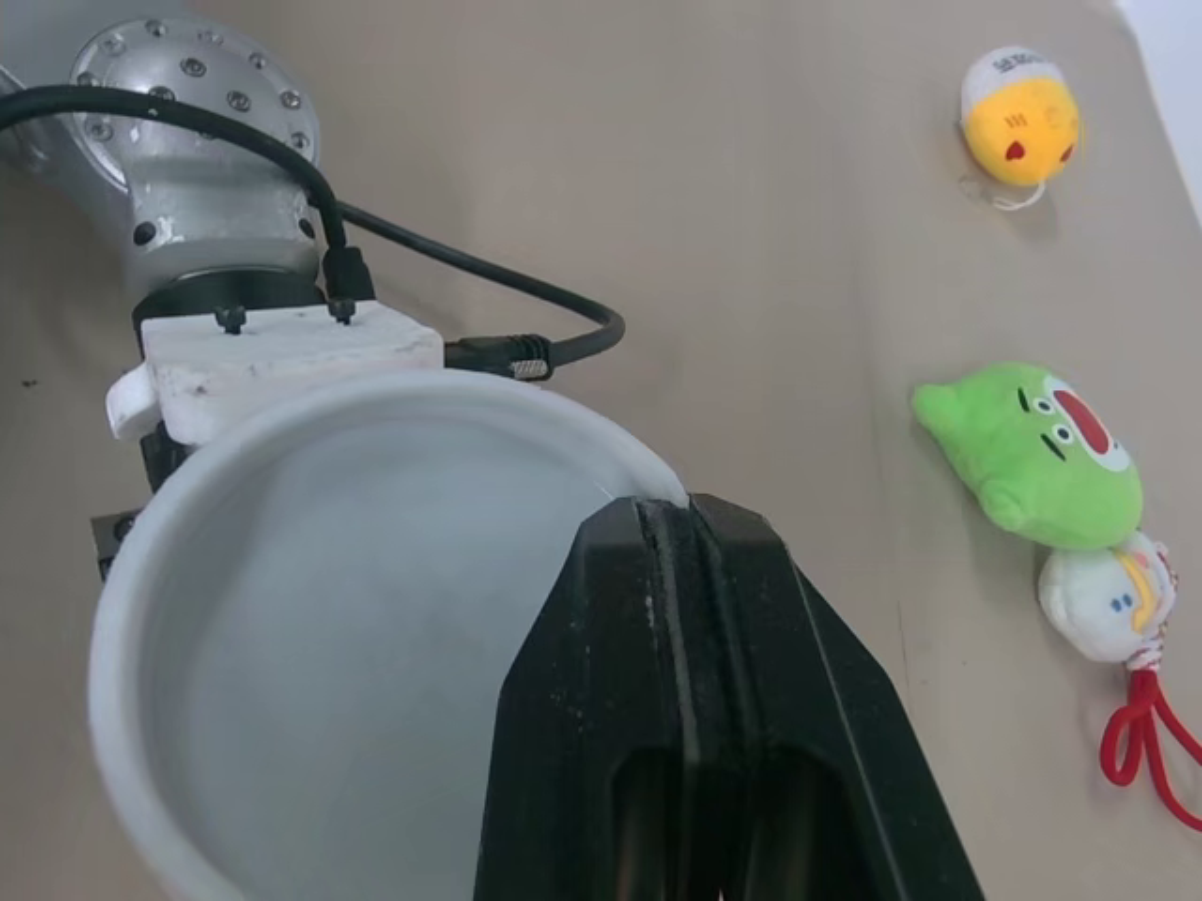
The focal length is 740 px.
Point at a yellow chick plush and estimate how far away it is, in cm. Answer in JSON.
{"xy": [1020, 117], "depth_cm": 43.8}
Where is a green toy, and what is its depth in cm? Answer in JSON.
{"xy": [1045, 470], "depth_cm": 32.1}
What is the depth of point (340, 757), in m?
0.089
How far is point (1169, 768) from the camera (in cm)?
34.6
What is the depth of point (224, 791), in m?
0.081
